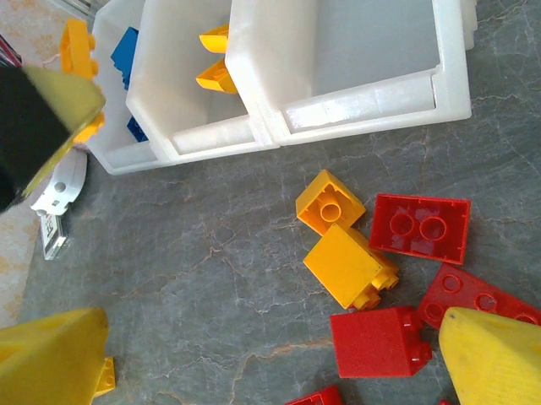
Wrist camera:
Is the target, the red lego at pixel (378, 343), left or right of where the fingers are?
right
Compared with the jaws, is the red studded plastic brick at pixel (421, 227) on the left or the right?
right
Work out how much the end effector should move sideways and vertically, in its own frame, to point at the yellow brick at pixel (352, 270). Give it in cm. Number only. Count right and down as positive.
[4.3, 4.2]
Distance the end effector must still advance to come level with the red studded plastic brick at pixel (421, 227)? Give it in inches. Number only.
3.2
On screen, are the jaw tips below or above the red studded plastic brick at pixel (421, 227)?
Below
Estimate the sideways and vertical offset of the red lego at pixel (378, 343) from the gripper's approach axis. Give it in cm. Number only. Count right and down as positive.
[5.2, 6.6]
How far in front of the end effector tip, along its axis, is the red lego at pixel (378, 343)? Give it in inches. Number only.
1.9
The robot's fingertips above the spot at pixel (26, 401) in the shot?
Yes
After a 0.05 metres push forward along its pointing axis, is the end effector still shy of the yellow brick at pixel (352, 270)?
Yes
